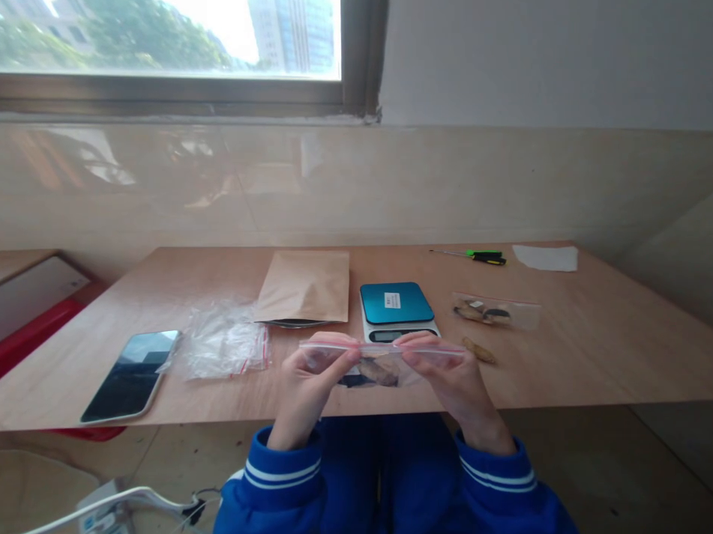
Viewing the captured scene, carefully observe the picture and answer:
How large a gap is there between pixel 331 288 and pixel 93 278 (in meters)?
0.744

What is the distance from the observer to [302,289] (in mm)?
472

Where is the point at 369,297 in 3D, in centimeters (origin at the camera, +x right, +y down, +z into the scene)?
(2.7, 8.3, 48.5)

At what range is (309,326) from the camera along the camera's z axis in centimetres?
43.5

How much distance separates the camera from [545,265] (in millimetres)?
631

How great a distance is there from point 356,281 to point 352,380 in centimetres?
34.0

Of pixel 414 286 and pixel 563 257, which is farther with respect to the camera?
pixel 563 257

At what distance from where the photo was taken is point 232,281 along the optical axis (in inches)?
22.64

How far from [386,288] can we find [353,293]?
7.3cm

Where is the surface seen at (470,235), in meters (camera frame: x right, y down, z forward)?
(0.318, -0.116, 0.674)

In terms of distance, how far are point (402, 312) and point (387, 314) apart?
30mm

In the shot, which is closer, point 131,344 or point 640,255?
point 131,344

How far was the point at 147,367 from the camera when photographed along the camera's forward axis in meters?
0.370

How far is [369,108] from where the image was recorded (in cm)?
45.0

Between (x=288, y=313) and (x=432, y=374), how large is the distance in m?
0.283

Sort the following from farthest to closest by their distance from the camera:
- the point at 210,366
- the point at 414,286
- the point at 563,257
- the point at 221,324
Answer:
the point at 563,257
the point at 414,286
the point at 221,324
the point at 210,366

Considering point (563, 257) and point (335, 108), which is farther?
point (563, 257)

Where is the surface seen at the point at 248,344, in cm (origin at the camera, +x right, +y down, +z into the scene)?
(-18.1, 17.5, 40.0)

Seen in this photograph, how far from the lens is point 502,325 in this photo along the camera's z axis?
46.0 centimetres

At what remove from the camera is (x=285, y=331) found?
42.7 cm

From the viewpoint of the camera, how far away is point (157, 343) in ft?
1.324

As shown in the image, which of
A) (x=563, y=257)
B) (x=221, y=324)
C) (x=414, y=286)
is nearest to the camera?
(x=221, y=324)

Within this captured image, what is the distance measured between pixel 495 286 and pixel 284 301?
1.569 feet
